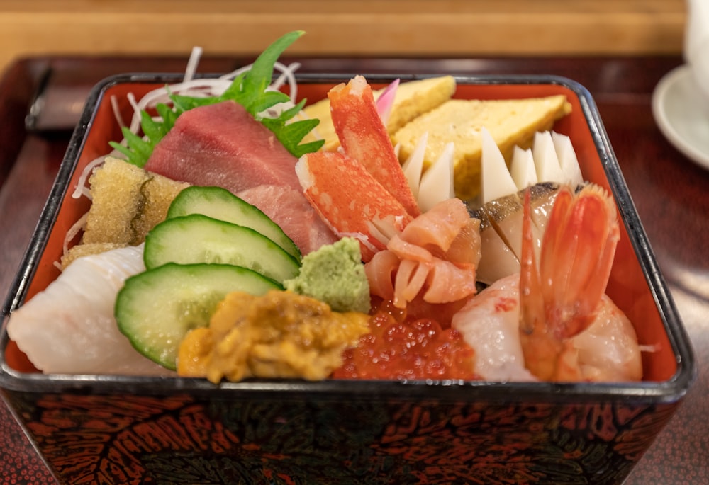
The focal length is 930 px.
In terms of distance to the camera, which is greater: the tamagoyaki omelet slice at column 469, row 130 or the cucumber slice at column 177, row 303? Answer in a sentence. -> It's the tamagoyaki omelet slice.
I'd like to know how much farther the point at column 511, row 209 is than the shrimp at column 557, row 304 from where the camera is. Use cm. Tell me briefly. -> About 3.7 cm further away.
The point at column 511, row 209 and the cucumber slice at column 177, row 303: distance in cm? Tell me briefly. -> Around 8.9 cm.
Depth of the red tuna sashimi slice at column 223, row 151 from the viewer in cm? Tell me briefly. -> Looks like 25.0 cm.
